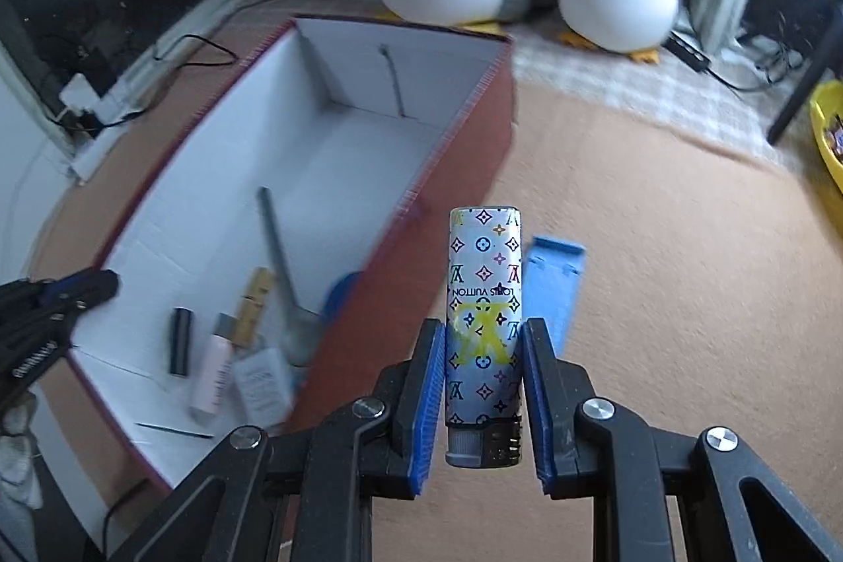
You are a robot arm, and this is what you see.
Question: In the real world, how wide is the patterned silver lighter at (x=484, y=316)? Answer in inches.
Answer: About 0.8 in

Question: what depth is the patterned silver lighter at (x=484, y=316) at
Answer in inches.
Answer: About 4.5 in

